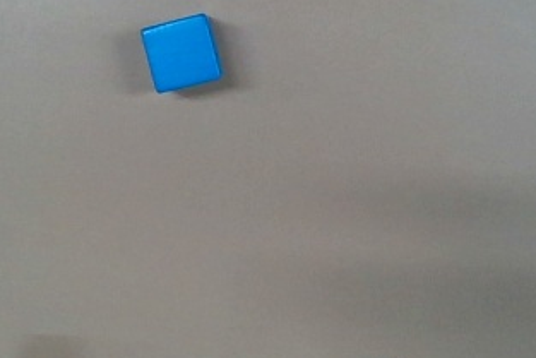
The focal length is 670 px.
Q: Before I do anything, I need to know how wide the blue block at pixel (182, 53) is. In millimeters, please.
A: I'd estimate 49 mm.
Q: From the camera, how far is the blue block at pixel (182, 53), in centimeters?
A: I'd say 48.9 cm.
